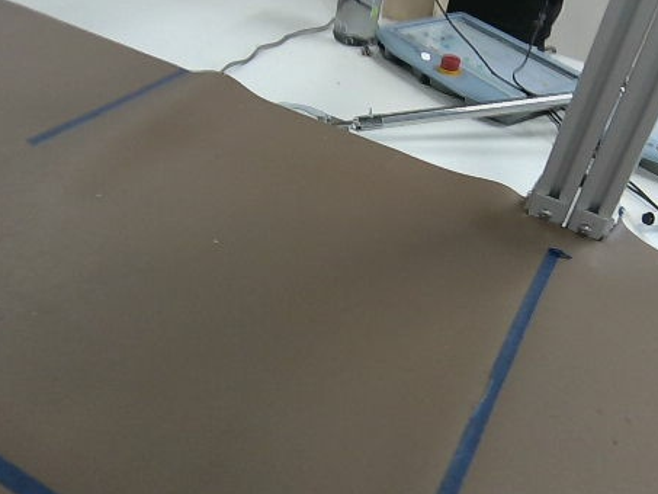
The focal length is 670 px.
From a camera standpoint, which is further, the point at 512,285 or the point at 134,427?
the point at 512,285

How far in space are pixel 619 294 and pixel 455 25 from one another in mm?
746

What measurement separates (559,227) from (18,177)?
0.42 meters

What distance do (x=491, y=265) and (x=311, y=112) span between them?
434 millimetres

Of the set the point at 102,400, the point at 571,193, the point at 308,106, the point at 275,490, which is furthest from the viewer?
the point at 308,106

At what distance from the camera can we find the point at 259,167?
55.6 centimetres

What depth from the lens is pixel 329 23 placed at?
111.7cm

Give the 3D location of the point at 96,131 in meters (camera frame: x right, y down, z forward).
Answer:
(-0.194, -0.097, 0.568)

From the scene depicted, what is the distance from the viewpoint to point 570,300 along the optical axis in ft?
1.55

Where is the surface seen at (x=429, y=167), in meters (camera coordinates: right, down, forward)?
(0.089, -0.070, 0.590)

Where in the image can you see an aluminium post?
(639, 58)

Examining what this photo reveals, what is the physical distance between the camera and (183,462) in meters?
0.34

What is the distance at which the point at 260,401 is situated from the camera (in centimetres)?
37.4

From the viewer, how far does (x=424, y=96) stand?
0.95 metres

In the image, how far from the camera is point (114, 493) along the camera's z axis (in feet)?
1.06

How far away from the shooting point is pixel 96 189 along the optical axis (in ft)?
1.66

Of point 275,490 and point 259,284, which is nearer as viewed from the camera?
point 275,490

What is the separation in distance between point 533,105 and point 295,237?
51.7 cm
